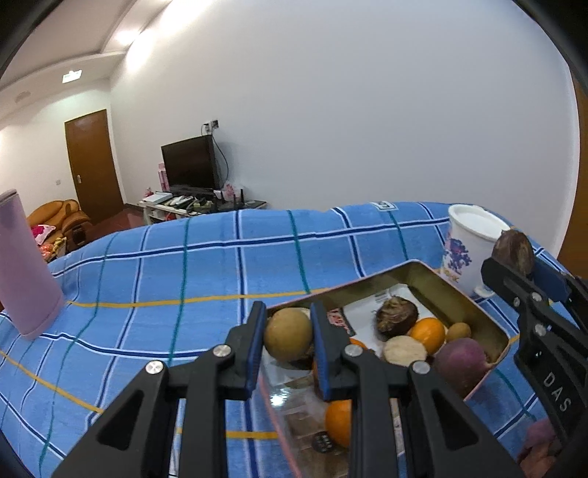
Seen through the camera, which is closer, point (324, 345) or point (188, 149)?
point (324, 345)

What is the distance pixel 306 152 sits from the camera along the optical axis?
4.128ft

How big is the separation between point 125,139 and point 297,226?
3753mm

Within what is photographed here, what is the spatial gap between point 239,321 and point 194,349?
5.7 cm

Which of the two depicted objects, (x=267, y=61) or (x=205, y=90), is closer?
(x=267, y=61)

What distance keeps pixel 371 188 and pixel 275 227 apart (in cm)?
101.8

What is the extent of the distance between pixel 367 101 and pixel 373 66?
209mm

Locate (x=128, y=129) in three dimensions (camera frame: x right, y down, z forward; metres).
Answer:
(-2.377, -1.815, 2.352)

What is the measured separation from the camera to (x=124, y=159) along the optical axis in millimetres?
2772

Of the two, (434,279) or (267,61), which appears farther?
(267,61)

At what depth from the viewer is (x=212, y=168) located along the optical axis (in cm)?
155.2

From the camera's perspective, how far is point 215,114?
4.801ft

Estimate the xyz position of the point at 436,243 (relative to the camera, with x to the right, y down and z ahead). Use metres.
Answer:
(0.234, -0.012, 0.296)

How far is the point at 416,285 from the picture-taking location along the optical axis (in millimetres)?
237

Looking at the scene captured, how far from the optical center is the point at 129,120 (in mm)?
2226

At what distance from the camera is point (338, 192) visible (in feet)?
4.18

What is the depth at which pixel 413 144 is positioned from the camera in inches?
35.54
